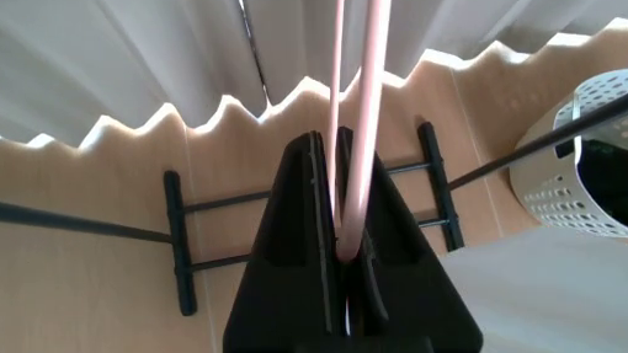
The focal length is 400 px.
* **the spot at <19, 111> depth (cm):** 90.1
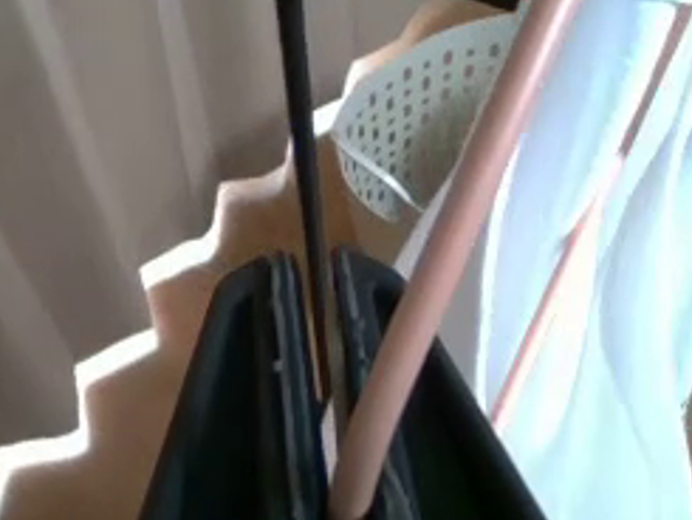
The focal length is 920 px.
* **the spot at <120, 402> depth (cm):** 137.9
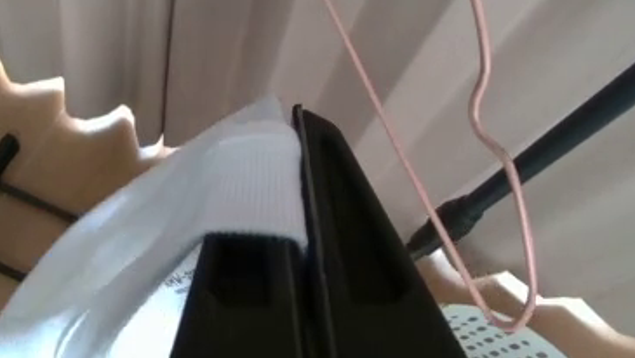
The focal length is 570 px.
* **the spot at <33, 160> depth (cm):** 120.1
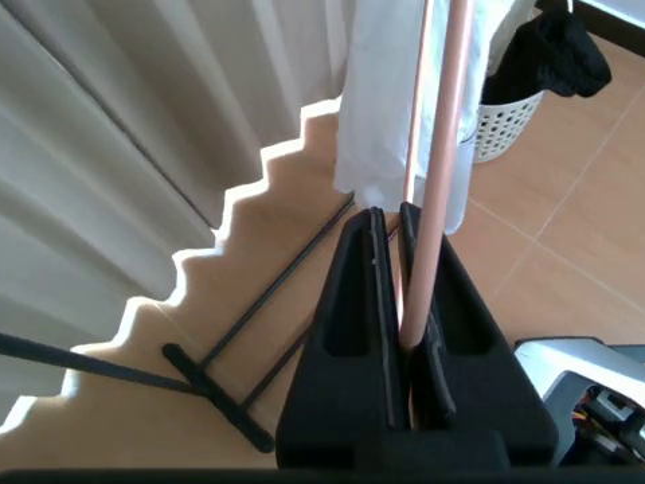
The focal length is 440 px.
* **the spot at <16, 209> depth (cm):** 84.7
